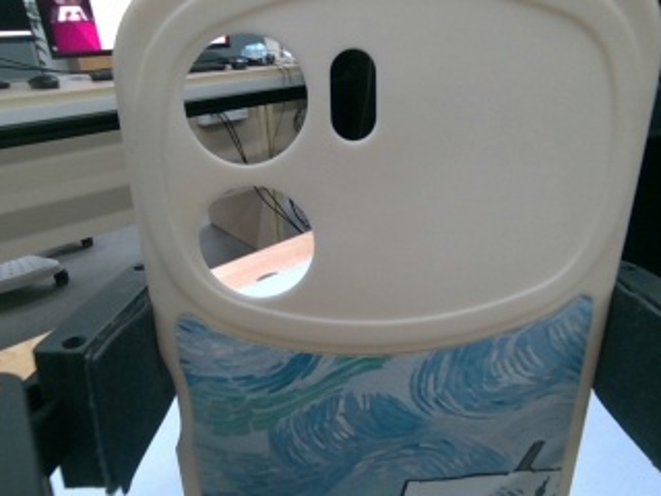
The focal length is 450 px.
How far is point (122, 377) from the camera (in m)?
0.069
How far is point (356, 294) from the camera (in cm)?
7.0
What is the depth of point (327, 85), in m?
0.059
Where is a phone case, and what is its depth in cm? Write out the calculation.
Position in the image: (428, 195)
Opposite edges: (145, 248), (620, 248)
Size in pixels = 620 − 145 = 475 px
Actual size ≈ 7.4 cm
Depth = focal length × actual size ÷ size in pixels = 450 × 7.4 ÷ 475 = 7.0 cm
